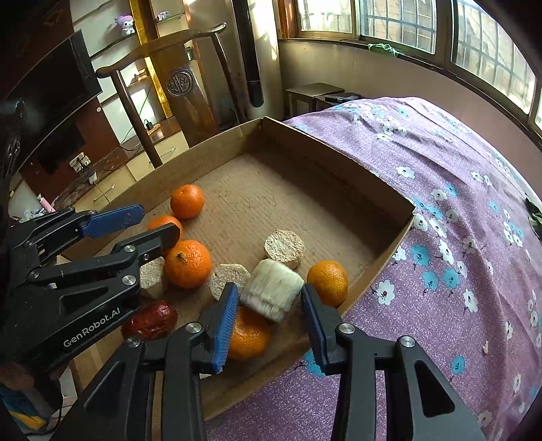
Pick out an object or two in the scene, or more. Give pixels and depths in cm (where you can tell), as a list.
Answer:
- pale cylinder (273, 288): 11.8 cm
- purple cloth (457, 237)
- shallow cardboard box (325, 144)

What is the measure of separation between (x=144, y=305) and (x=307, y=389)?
0.468 ft

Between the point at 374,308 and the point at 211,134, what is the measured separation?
2.412ft

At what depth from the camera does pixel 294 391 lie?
0.111 m

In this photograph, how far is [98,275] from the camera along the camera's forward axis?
7.7 cm

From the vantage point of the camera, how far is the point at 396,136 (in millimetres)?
268

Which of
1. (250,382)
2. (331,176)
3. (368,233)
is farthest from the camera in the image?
(331,176)

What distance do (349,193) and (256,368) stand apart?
0.170 m

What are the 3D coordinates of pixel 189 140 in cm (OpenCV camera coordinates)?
(-27.6, -32.6, 64.0)

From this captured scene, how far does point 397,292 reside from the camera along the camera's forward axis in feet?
0.464

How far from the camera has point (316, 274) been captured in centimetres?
12.8

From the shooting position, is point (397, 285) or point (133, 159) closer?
point (397, 285)

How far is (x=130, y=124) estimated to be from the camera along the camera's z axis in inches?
54.41

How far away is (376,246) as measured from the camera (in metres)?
0.163

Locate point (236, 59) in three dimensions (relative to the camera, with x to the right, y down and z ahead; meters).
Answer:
(-0.257, -1.435, 1.245)

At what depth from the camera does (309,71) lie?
1288 mm

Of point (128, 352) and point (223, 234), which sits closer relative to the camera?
point (128, 352)

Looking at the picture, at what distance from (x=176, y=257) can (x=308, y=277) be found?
0.091 m
